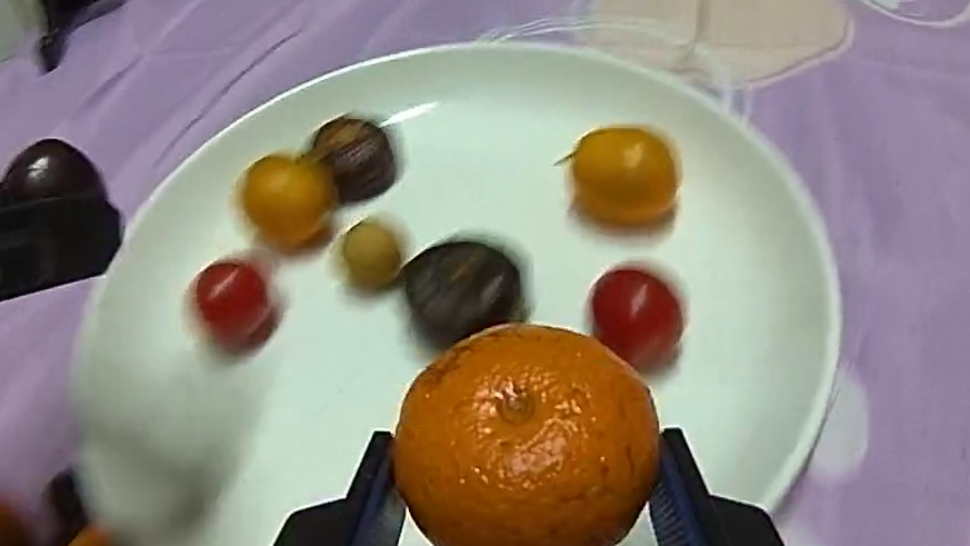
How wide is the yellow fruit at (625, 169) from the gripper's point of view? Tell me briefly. 3.7 cm or so.
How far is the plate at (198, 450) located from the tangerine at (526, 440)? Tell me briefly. That's roughly 15.2 cm.
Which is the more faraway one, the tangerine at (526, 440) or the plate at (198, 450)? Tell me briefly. Farther: the plate
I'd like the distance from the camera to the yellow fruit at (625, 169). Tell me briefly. Approximately 23.0 cm.
